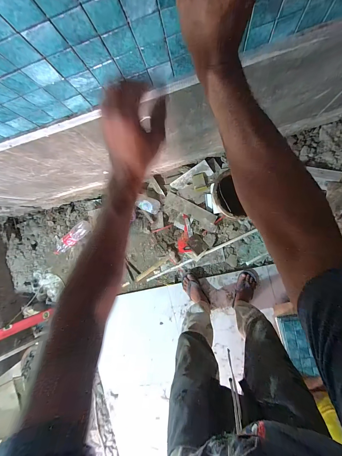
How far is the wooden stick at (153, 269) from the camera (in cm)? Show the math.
Edge pixels: (134, 282), (169, 256)
Physical size ≈ 27.8 cm
Apparent size = sqrt((169 - 134)^2 + (282 - 256)^2) = 44 px
Focal length ≈ 210 px
Depth = focal length * physical size / apparent size = 210 * 27.8 / 44 = 132.7 cm
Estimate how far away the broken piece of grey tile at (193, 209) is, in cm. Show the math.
Edge pixels: (164, 200), (216, 227)
Physical size ≈ 36.5 cm
Apparent size = sqrt((216 - 164)^2 + (227 - 200)^2) = 59 px
Depth = focal length * physical size / apparent size = 210 * 36.5 / 59 = 129.9 cm
